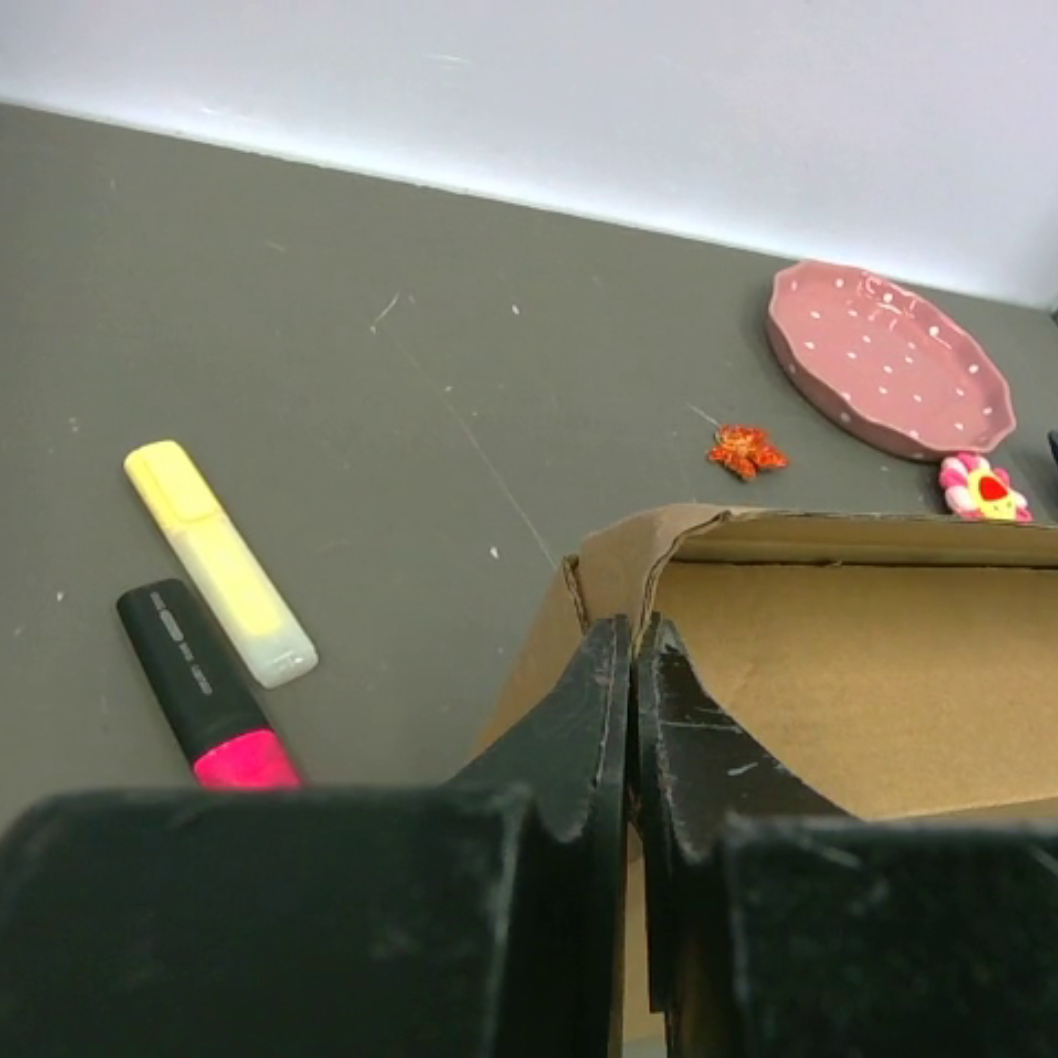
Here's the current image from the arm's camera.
Q: Is the yellow highlighter at x=257, y=619 small enough across to fit a 3.6 cm opening?
A: yes
Q: Distance from camera: which is greater, the box at x=935, y=668 or the yellow highlighter at x=257, y=619?
A: the yellow highlighter
Q: What's the camera's distance to the black-pink marker at x=233, y=749, in cm?
A: 28.2 cm
